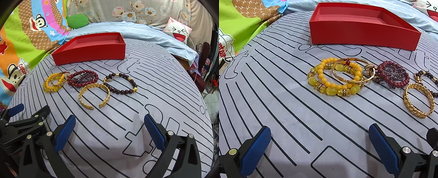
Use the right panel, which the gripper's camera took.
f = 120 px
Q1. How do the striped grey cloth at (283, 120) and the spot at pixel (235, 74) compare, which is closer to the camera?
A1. The striped grey cloth at (283, 120).

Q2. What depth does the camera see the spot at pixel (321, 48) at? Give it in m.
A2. 0.217 meters.

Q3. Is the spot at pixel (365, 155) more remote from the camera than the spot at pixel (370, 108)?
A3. No.

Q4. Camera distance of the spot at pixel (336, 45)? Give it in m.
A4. 0.223 meters.

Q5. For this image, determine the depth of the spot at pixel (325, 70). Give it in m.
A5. 0.182 meters.

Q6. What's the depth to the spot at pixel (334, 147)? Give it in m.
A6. 0.109 meters.

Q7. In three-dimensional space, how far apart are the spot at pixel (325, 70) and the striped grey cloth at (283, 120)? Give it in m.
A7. 0.096 meters.

